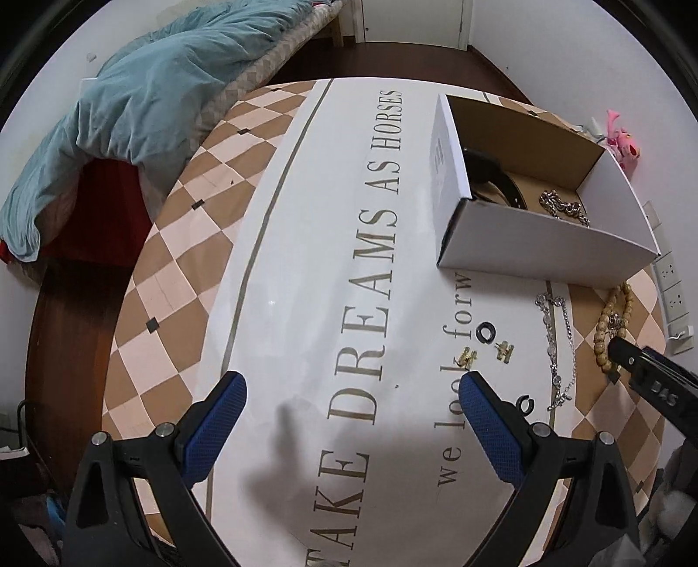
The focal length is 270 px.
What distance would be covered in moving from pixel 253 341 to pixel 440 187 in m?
0.161

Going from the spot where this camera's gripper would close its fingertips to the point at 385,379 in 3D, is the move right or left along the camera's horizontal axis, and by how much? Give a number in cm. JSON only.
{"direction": "right", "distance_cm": 2.1}

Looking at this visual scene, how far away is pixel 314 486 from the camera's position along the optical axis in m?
0.130

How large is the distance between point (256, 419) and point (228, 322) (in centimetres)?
6.8

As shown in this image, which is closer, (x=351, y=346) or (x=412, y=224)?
(x=351, y=346)

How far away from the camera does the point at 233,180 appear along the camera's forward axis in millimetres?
226

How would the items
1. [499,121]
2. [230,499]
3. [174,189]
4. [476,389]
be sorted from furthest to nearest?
[174,189]
[499,121]
[230,499]
[476,389]

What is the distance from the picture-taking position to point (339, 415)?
5.75 inches

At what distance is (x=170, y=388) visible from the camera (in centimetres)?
15.7

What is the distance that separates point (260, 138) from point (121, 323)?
24.1cm

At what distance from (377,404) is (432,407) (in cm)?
3.3

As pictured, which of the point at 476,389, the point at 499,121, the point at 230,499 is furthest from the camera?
the point at 499,121

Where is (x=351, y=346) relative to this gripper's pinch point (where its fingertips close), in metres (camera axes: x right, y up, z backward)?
(0.001, 0.004, -0.030)

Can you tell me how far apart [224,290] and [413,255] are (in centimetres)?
13.8

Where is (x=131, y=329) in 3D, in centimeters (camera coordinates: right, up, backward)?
(-19.2, -2.9, -17.6)

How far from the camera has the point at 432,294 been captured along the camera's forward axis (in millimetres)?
169

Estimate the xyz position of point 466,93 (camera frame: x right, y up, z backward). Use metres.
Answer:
(0.164, 0.287, -0.271)

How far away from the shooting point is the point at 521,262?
0.149m

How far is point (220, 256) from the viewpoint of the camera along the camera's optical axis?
0.633 ft

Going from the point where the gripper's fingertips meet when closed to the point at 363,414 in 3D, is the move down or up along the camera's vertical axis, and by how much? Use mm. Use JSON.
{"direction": "down", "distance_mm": 34}

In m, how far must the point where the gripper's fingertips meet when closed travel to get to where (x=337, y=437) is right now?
0.049

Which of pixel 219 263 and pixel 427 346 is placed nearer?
pixel 427 346

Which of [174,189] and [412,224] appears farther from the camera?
[174,189]

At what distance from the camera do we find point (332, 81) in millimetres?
297

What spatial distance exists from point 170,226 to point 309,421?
0.218 metres

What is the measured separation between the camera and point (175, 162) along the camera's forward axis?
0.873 feet

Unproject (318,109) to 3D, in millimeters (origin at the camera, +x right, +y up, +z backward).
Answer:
(-37, 224, -263)
